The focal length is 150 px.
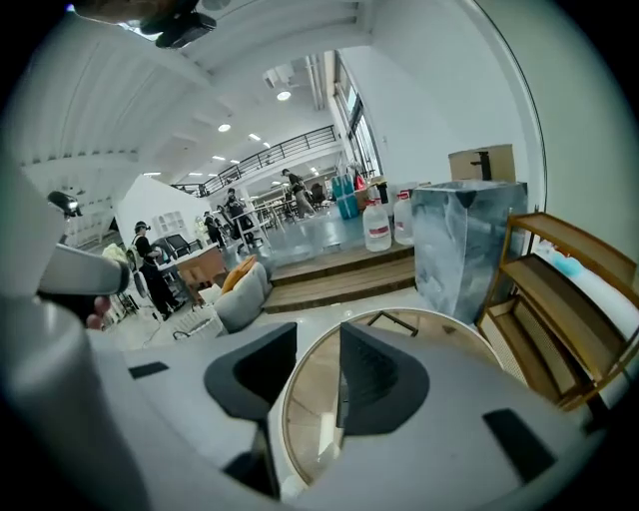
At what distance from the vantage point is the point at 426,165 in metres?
1.21

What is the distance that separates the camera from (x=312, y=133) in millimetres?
5270

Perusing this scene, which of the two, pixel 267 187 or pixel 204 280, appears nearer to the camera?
pixel 204 280

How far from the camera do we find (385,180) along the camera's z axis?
2.43 m

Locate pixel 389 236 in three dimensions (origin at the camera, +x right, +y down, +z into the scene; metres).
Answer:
(0.744, -0.136, 1.463)

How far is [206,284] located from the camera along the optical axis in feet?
5.76

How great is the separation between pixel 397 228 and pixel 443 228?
0.89 metres

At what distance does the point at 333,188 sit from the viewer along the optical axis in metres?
2.90

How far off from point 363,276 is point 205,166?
25.760ft

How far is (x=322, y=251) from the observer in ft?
6.06

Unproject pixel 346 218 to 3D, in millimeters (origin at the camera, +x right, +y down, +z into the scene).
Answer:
(601, -641, 3027)

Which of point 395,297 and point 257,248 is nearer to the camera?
point 395,297

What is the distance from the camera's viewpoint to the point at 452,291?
0.60m

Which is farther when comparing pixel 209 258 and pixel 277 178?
pixel 277 178

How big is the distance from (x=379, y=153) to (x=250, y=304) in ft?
9.77

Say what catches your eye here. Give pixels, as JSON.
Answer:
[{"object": "grey marbled bin", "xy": [465, 240]}]

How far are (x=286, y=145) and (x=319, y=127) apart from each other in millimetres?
1606

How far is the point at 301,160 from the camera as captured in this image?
19.188 ft
